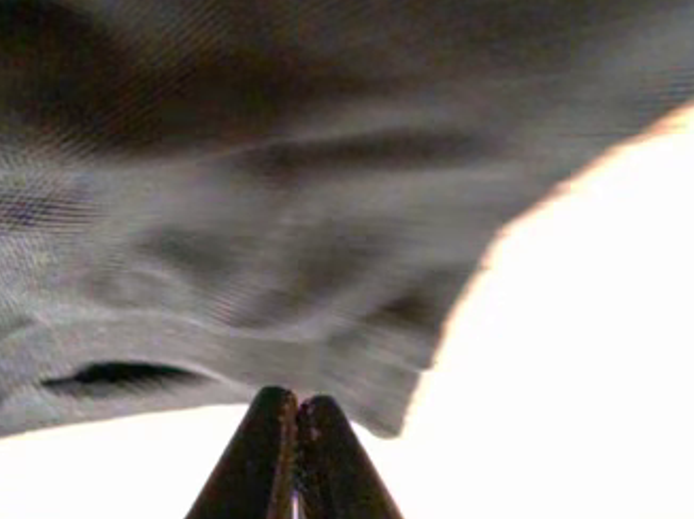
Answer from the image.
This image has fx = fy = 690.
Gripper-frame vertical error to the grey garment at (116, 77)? 4.4 cm up
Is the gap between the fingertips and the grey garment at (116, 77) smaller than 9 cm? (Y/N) Y
